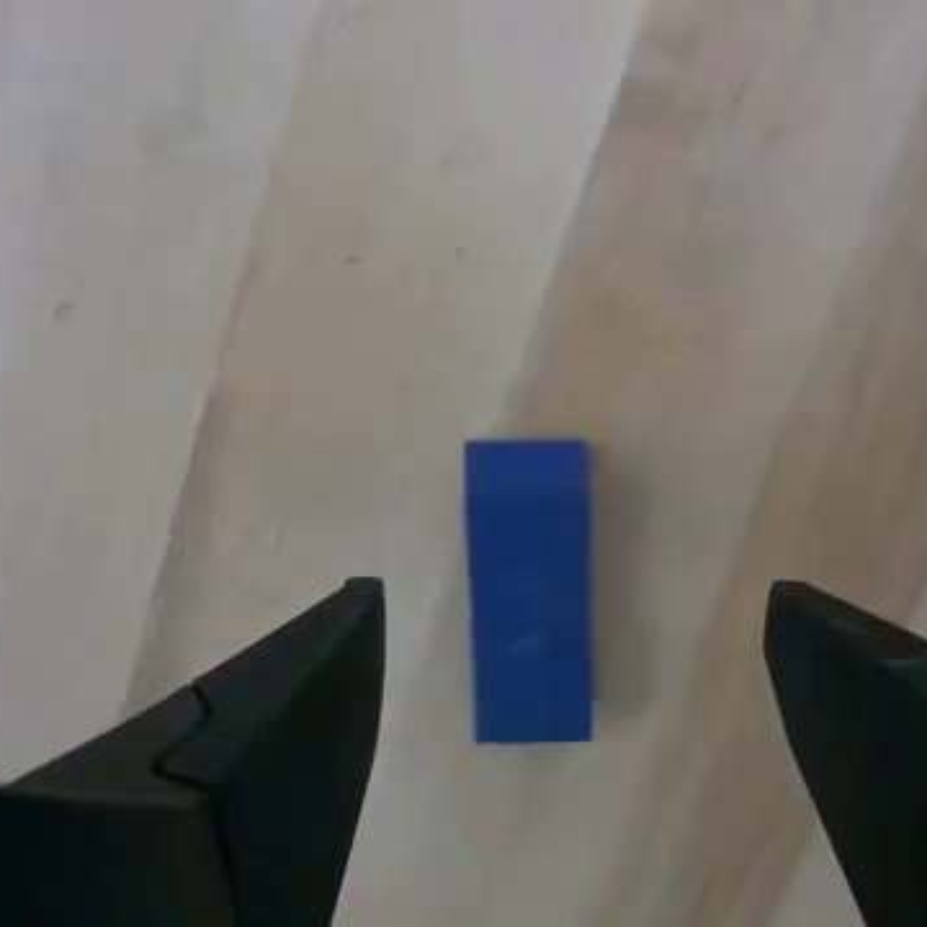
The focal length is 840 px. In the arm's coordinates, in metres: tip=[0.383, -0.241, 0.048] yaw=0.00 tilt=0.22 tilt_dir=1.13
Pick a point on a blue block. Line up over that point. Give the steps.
Blue block: pixel (531, 590)
Where the gripper would land: (547, 557)
Gap right in the image: about -0.002 m
Gap up in the image: about -0.006 m
Image right, in the arm's axes = (cos(yaw), sin(yaw)) = (cos(0.00), sin(0.00)) = (1.000, 0.000)
Image up, in the arm's axes = (-sin(yaw), cos(yaw)) = (0.000, 1.000)
Move = gap right * image right + gap up * image up = -0.002 * (1.000, 0.000) + (-0.006) * (0.000, 1.000) = (-0.002, -0.006) m
Goal = tip + move = (0.383, -0.241) + (-0.002, -0.006) = (0.381, -0.247) m
Length of the move = sqrt((-0.002)^2 + (-0.006)^2) = 0.006 m
Lined up already (within 0.02 m)? 0.006 < 0.02, so yes
